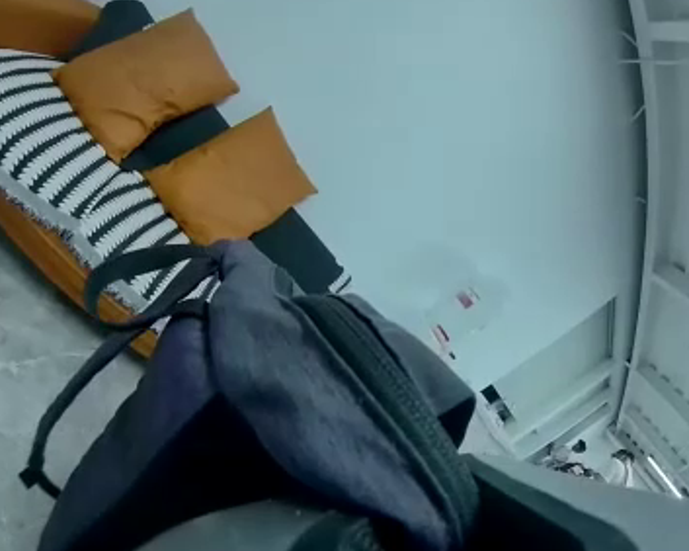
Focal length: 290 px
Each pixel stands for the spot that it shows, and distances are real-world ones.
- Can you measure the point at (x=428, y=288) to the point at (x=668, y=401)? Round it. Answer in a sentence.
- The point at (x=428, y=288) and the point at (x=668, y=401) sit about 3.6m from each other.
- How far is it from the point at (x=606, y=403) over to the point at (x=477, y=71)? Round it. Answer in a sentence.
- The real-world distance between the point at (x=606, y=403) and the point at (x=477, y=71) is approximately 4.8m.
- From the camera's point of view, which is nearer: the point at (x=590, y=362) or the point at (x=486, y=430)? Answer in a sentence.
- From the camera's viewpoint, the closer of the point at (x=590, y=362) and the point at (x=486, y=430) is the point at (x=486, y=430).
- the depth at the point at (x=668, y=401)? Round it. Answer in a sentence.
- Seen from the camera, the point at (x=668, y=401) lies at a depth of 1.9m.
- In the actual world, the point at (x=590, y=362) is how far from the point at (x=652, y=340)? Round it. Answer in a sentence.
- Between the point at (x=590, y=362) and the point at (x=652, y=340), the distance is 0.9m.
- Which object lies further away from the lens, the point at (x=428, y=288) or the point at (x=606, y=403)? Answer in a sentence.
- Seen from the camera, of the point at (x=428, y=288) and the point at (x=606, y=403) the further one is the point at (x=606, y=403).
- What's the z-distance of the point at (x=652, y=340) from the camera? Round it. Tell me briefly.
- Measured from the camera, the point at (x=652, y=340) is 2.1m away.
